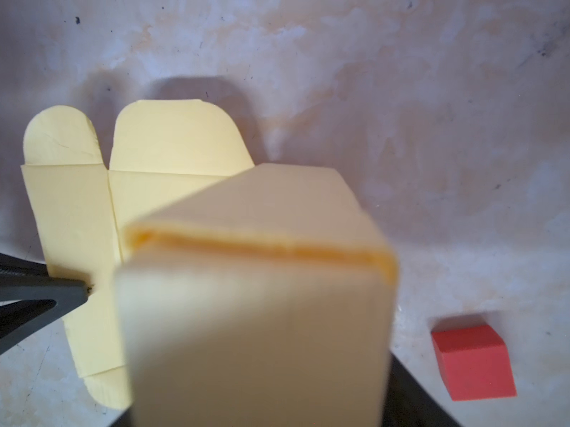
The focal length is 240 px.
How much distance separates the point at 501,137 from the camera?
4.68 inches

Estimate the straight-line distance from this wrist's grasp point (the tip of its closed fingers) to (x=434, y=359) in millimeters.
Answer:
110

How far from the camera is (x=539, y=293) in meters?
0.129

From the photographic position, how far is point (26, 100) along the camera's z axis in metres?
0.169

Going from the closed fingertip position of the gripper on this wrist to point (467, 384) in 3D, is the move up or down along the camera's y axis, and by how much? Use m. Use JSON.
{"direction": "down", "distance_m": 0.036}

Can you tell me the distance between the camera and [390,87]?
0.406ft

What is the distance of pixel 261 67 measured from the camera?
13.4 cm

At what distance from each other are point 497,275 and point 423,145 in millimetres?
76

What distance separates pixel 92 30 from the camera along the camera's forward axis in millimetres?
149

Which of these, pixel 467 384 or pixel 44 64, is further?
pixel 44 64

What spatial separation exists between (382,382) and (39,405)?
1.144 ft

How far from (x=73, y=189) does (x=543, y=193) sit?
25.0cm

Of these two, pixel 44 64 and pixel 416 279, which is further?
pixel 44 64

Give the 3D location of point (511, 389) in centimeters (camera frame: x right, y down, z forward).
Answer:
(11.5, 8.4, 12.6)

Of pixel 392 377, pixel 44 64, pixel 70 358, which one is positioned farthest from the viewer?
pixel 70 358

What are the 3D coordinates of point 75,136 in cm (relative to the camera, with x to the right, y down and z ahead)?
(-11.5, -4.0, 12.8)

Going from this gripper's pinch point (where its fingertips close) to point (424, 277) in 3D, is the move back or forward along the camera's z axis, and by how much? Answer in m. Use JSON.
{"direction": "forward", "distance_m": 0.043}

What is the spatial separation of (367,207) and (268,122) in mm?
73

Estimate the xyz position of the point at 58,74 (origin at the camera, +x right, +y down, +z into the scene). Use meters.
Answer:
(-0.157, -0.090, 0.160)

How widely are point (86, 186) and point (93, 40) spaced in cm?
9.2

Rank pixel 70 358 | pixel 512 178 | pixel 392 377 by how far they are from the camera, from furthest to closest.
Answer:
1. pixel 70 358
2. pixel 512 178
3. pixel 392 377

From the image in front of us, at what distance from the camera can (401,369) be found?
2.68 inches

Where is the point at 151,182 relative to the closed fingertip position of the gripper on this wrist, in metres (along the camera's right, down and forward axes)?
(-0.072, -0.065, 0.038)

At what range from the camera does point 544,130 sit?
115 millimetres

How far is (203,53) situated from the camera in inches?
5.46

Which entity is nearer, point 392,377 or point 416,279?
point 392,377

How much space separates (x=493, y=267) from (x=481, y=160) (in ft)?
0.176
